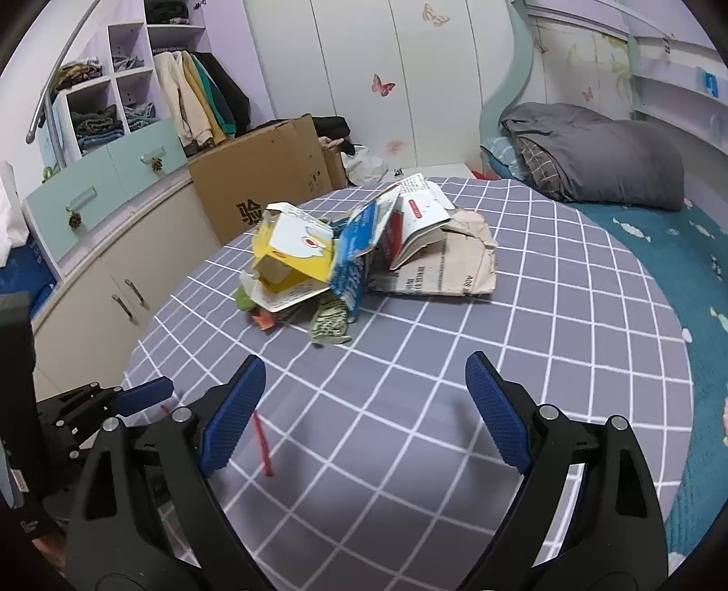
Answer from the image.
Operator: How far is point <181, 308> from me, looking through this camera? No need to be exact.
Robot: 11 inches
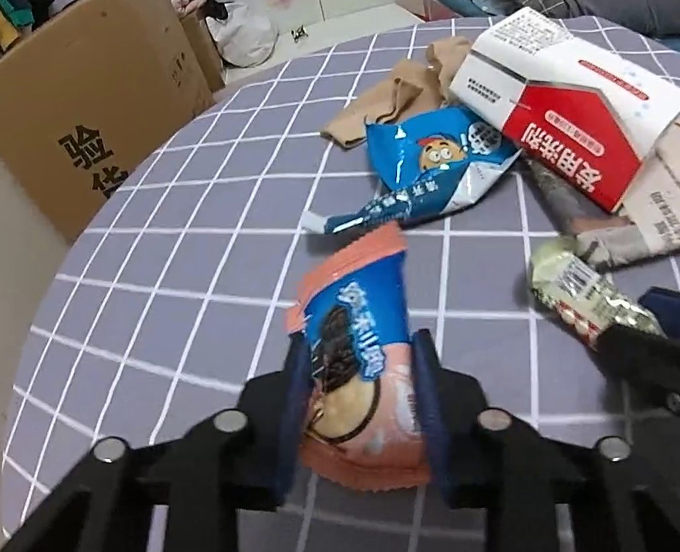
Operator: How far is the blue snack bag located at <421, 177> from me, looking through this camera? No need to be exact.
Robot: 7 inches
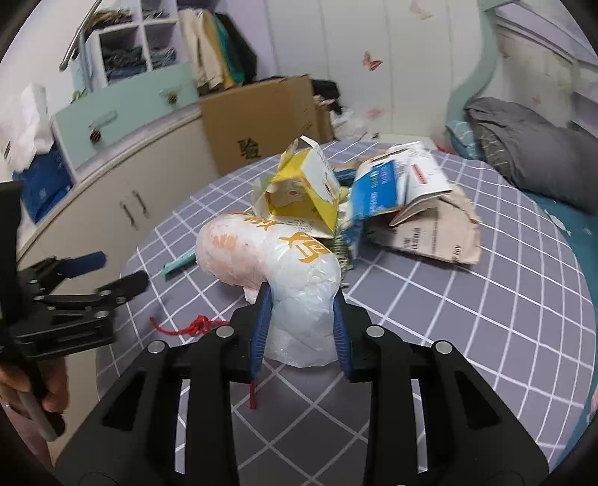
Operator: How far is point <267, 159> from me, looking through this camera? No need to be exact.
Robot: 16 inches
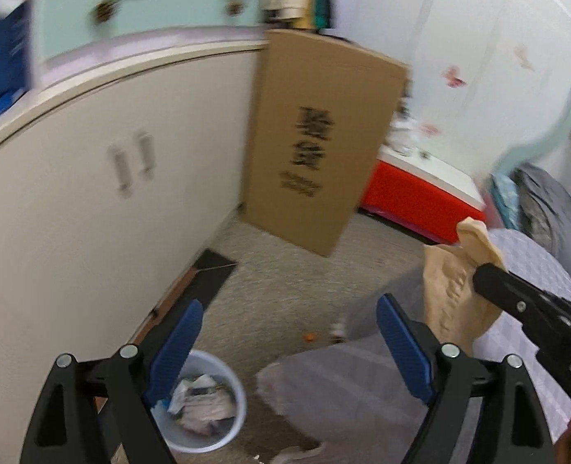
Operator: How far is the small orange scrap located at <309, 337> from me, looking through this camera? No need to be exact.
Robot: 32 inches
